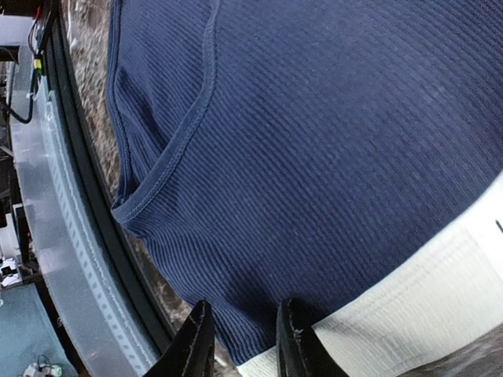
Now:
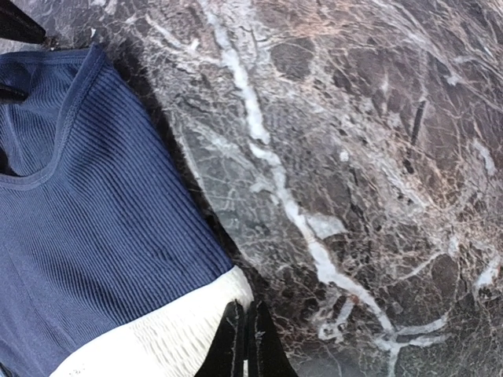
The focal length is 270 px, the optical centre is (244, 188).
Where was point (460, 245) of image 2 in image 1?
out of view
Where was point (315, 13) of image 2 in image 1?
out of view
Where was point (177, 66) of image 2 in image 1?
out of view
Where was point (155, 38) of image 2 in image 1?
out of view
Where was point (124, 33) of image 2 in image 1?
out of view
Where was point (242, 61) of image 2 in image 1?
out of view
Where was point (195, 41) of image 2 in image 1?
out of view
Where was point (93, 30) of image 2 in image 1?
out of view
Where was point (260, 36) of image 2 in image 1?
out of view
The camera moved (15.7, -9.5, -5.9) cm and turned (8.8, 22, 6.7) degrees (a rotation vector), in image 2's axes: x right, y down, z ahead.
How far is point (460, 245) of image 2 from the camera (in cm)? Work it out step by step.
In image 1: out of view, so can't triangulate
Estimated depth: about 7.6 cm
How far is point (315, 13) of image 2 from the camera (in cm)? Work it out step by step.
In image 1: out of view, so can't triangulate
Estimated depth: about 8.2 cm
